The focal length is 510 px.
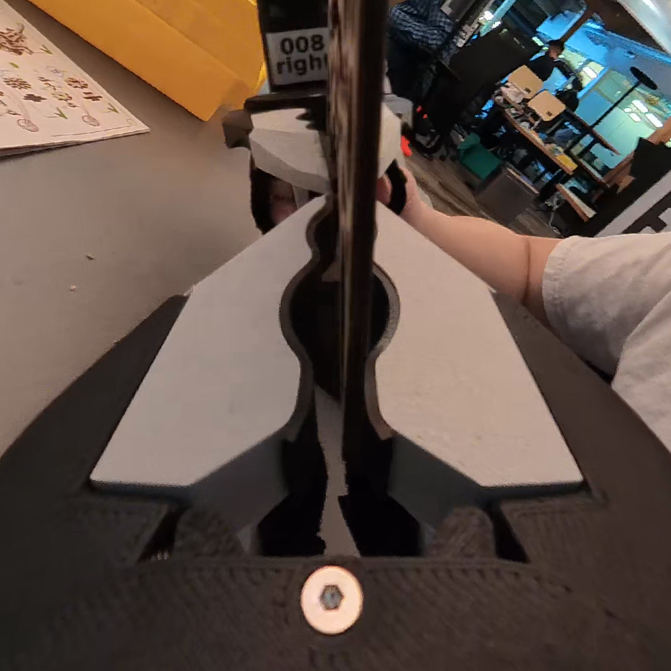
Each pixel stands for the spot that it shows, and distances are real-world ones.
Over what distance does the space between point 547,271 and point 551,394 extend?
38.8cm

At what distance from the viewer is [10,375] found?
7.24 inches

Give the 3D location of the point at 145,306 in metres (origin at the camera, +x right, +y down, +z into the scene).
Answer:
(-0.087, -0.017, 0.241)

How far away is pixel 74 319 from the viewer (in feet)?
0.697

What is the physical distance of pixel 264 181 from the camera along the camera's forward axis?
0.249 meters

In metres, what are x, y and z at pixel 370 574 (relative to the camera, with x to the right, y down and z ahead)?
(0.004, 0.023, 0.057)

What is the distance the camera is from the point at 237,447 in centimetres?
7.3

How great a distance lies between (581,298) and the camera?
0.406 metres

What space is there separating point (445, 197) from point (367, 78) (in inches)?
155.02

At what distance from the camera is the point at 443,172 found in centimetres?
425.2

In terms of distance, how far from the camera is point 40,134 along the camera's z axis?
0.853 ft

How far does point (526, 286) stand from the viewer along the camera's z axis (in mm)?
442

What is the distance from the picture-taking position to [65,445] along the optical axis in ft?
0.244

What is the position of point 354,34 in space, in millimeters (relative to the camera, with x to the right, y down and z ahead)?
(3, -39, 60)

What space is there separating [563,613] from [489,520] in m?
0.013

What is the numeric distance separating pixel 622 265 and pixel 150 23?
401mm
